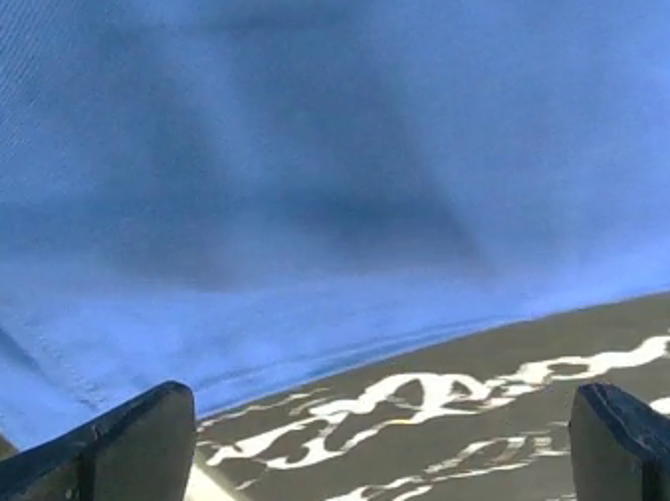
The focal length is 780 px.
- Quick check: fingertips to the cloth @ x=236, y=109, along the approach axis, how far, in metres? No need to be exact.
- 0.02 metres
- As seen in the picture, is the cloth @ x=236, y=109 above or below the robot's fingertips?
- above
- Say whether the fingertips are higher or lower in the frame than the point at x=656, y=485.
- higher
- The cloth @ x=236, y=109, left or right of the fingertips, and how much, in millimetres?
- 21 millimetres left
